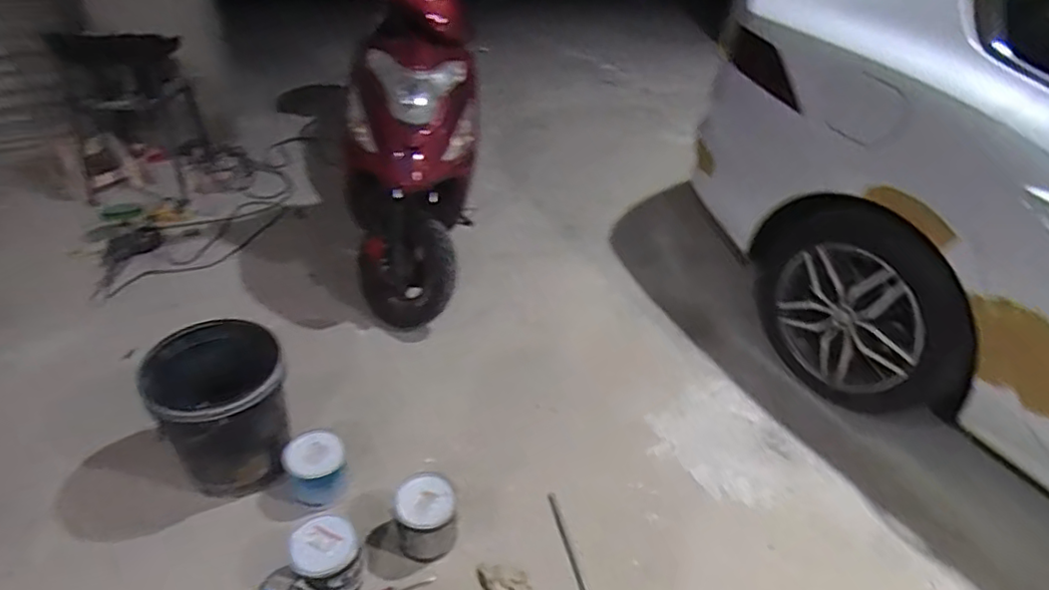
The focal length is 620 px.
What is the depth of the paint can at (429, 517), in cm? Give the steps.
Opposite edges: (425, 472), (425, 562)
True size ≈ 22.3 cm
Size in the image = 562 − 472 = 90 px
Distance from the camera = focal length × true size ÷ size in the image = 620 × 22.3 ÷ 90 = 153.6 cm
